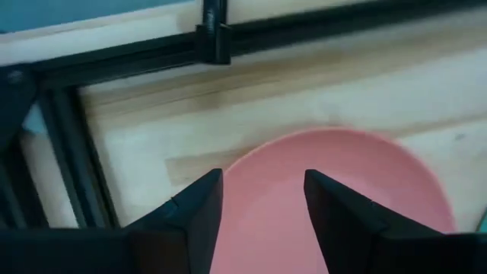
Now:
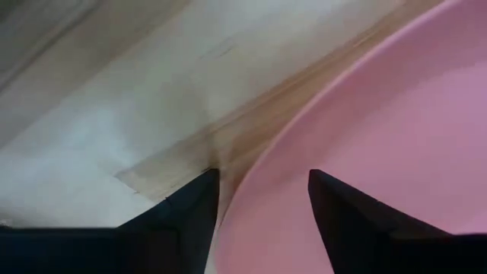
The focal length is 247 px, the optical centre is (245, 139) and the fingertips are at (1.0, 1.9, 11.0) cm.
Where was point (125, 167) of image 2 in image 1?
[172, 157]
